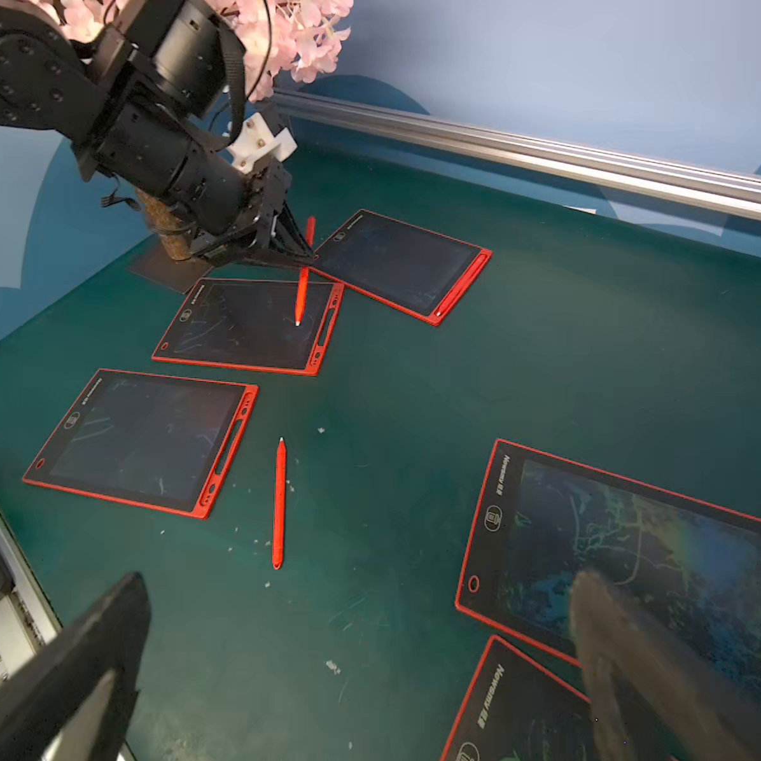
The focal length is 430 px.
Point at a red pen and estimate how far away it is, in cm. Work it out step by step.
Location: (279, 502)
Edge pixels: (277, 569), (282, 438)
Size in the image = √((282 − 277)² + (569 − 438)²) = 131 px
Real size ≈ 11.7 cm
Distance = focal length × real size / size in the image = 430 × 11.7 / 131 = 38.4 cm
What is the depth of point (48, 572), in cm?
39.4
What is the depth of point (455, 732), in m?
0.28
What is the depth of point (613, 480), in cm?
37.2
